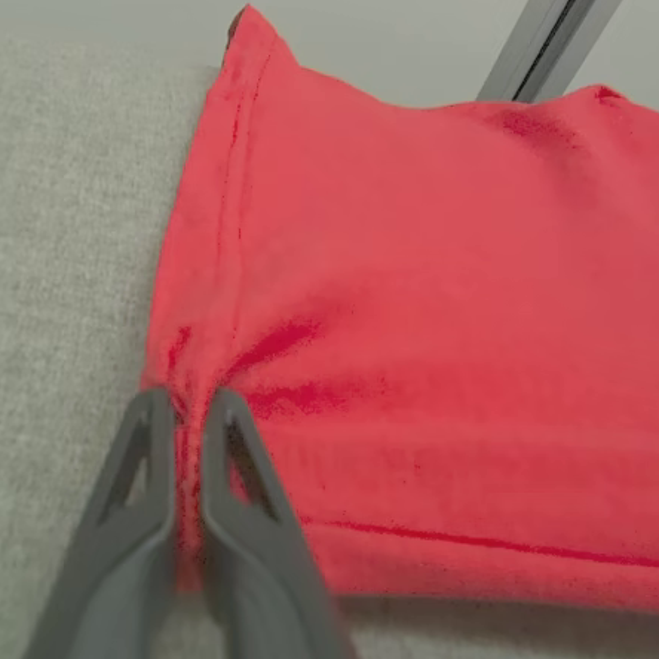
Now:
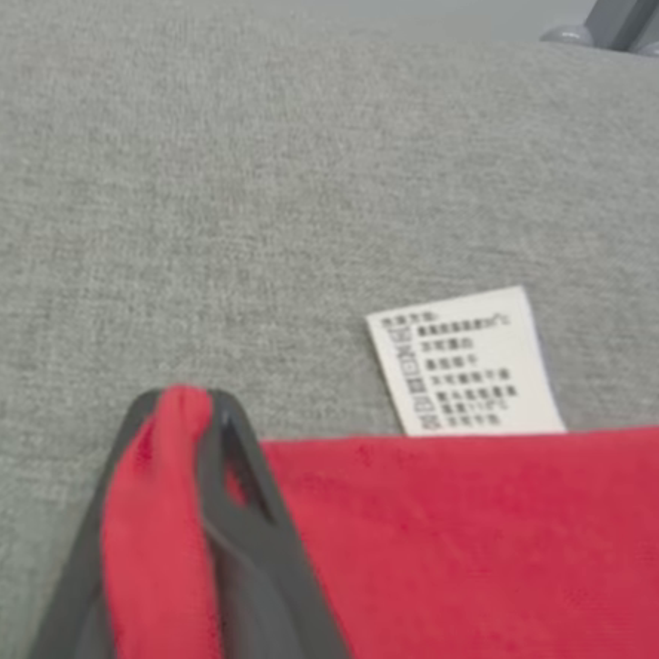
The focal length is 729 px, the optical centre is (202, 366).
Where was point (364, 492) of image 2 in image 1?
[176, 266]
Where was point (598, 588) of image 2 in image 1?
[314, 320]
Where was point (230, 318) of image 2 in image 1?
[106, 187]
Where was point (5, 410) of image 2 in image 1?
out of view
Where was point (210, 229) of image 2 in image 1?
[100, 145]
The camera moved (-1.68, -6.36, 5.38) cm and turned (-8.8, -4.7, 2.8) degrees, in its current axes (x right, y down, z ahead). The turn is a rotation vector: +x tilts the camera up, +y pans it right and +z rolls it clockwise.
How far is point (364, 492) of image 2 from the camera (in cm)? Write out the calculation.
In image 1: (176, 266)
Lens distortion: small
Without the rotation = (176, 266) rotated by (8.8, 4.7, -2.8) degrees = (228, 148)
Shift in y = 148 − 492 = -344 px
Pixels from centre = 148 − 366 = -218 px
Depth = (focal length × move down − pixels from centre × move ahead) ÷ shift = (729 × (-6.36) − (-218) × 5.38) ÷ (-344) = (-4636.44 − (-1172.84)) ÷ (-344) = -3463.6 ÷ (-344) = 10.1 cm
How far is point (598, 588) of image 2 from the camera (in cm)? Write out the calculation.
In image 1: (314, 320)
Lens distortion: small
Without the rotation = (314, 320) rotated by (8.8, 4.7, -2.8) degrees = (374, 197)
Shift in y = 197 − 588 = -391 px
Pixels from centre = 197 − 366 = -169 px
Depth = (focal length × move down − pixels from centre × move ahead) ÷ shift = (729 × (-6.36) − (-169) × 5.38) ÷ (-391) = (-4636.44 − (-909.22)) ÷ (-391) = -3727.22 ÷ (-391) = 9.5 cm
